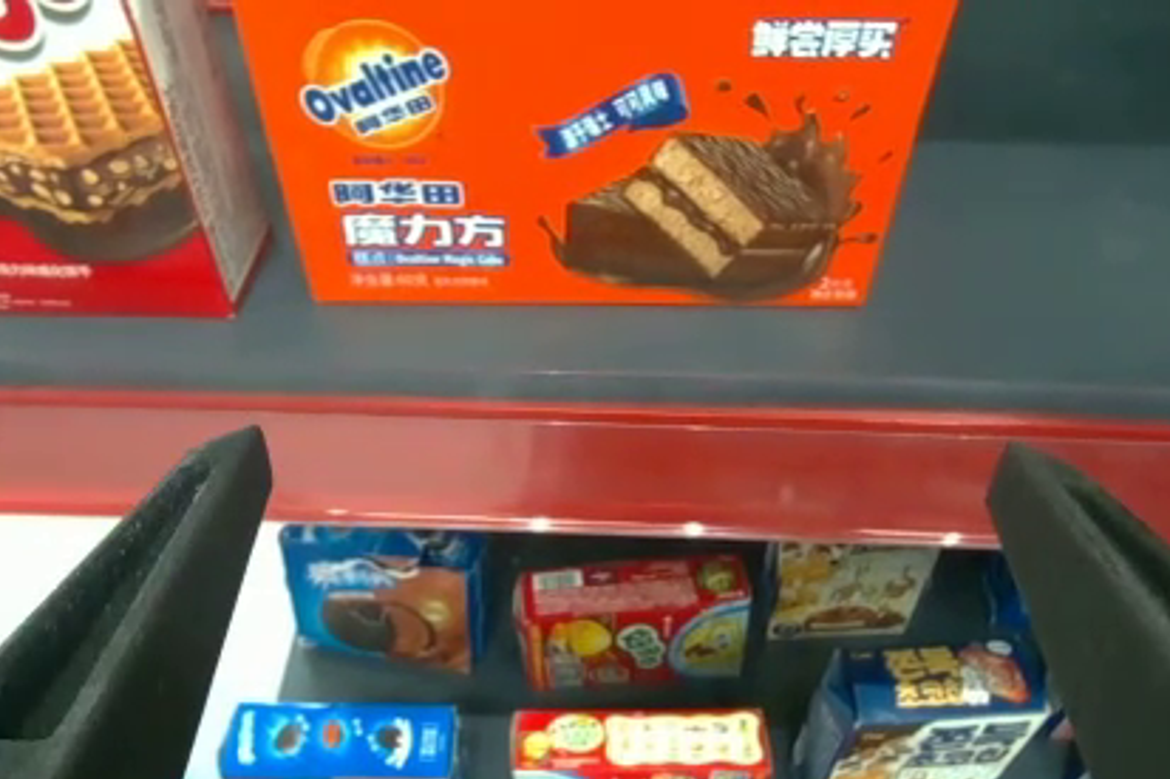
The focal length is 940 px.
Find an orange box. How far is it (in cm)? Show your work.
Pixel: (585, 151)
Endpoints: (276, 152), (907, 152)
Apparent size = 907 − 276 = 631 px
Real size ≈ 16.7 cm
Distance from the camera = focal length × real size / apparent size = 940 × 16.7 / 631 = 24.9 cm
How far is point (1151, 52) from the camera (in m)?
0.396
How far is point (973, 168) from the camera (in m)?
0.336
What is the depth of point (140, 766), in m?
0.090
